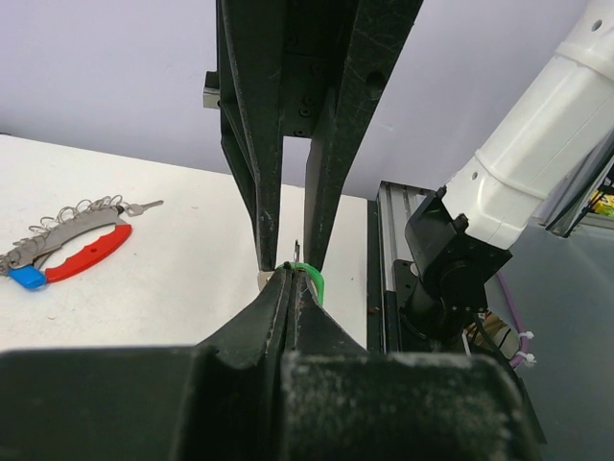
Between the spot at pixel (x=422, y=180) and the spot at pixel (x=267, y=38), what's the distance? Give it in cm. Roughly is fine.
56 cm
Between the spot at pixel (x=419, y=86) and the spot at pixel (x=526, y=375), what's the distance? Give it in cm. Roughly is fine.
40 cm
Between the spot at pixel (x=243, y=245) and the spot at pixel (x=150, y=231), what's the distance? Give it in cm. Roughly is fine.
12 cm
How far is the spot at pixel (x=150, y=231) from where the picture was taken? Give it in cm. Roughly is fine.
48 cm
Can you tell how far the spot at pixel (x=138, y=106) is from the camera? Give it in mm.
622 mm
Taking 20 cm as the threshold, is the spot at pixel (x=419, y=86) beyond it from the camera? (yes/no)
Yes
